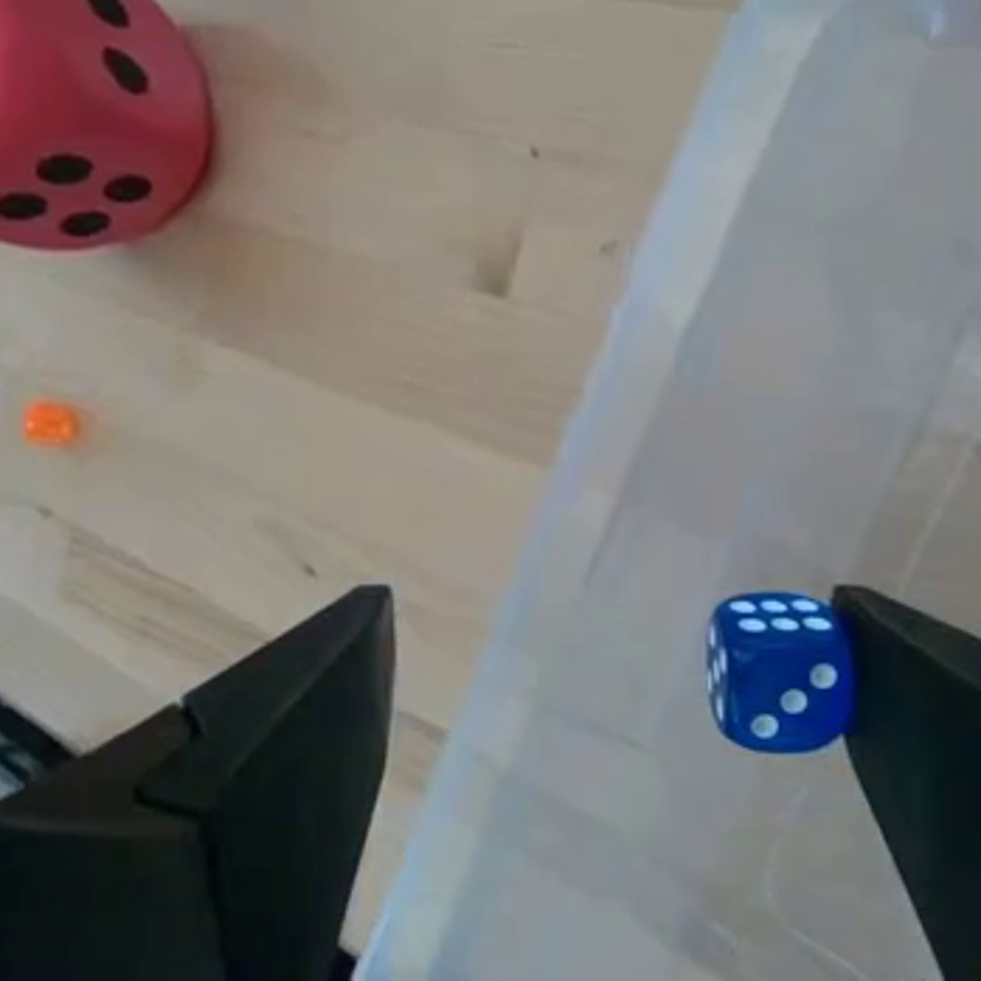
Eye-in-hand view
Which direction, right or left, would a robot push the small blue die at (780, 647) to get it to the tiny translucent orange die at (49, 423)?
Answer: left
hey, in this photo is the red die at (43, 119) on the left or right side of the small blue die at (780, 647)?
Answer: left
Would the small blue die at (780, 647) be narrow enough to fit between fingers spread 30 millimeters apart?
Answer: yes
On screen, relative to the small blue die at (780, 647), is the red die at (43, 119) up or down?
Answer: up
Which direction on screen, down or up, brings the small blue die at (780, 647) to the tiny translucent orange die at (49, 423)?
Answer: up
